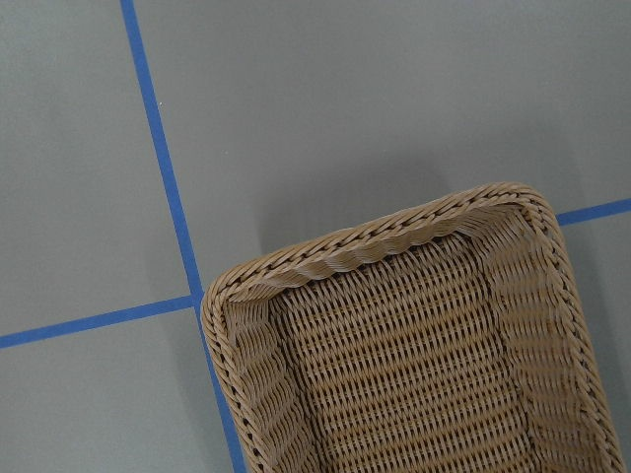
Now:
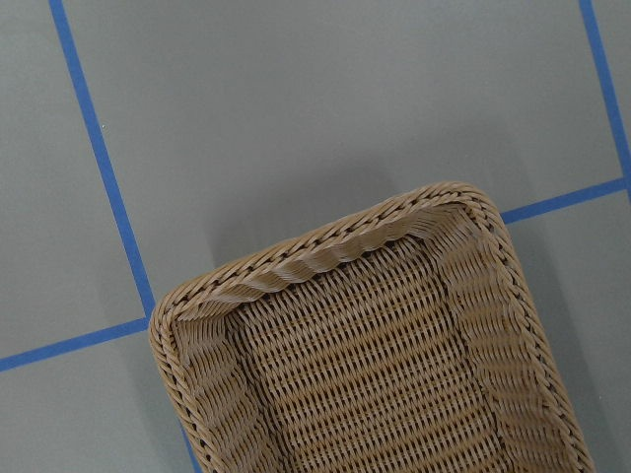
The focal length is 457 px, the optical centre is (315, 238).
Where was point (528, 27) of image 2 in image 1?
[593, 30]
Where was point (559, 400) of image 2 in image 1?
[598, 405]
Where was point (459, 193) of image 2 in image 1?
[518, 194]
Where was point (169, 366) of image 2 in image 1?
[218, 344]
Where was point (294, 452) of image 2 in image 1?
[327, 437]
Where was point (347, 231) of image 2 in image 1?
[402, 225]
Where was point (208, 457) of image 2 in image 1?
[250, 436]
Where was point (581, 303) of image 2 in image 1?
[621, 311]
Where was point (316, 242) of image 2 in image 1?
[371, 234]
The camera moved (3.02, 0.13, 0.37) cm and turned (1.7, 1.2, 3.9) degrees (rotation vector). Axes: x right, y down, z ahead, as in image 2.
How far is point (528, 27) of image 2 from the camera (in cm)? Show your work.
Same point in image 1: (593, 30)
Lens distortion: small
With the camera's turn undone = (593, 30) rotated by (-1.7, -1.2, -3.9) degrees = (563, 31)
Shift in x = 563 − 528 = 35 px
Pixels from centre = 563 − 315 = 248 px
Depth = (focal length × move right − pixels from centre × move ahead) / shift = (457 × 3.02 − 248 × 0.37) / 35 = (1380.14 − 91.76) / 35 = 1288.38 / 35 = 36.8 cm
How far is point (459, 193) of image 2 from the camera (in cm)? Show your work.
Same point in image 1: (518, 194)
Lens distortion: small
With the camera's turn undone = (518, 194) rotated by (-1.7, -1.2, -3.9) degrees = (503, 195)
Shift in x = 503 − 459 = 44 px
Pixels from centre = 503 − 315 = 188 px
Depth = (focal length × move right − pixels from centre × move ahead) / shift = (457 × 3.02 − 188 × 0.37) / 44 = (1380.14 − 69.56) / 44 = 1310.58 / 44 = 29.8 cm
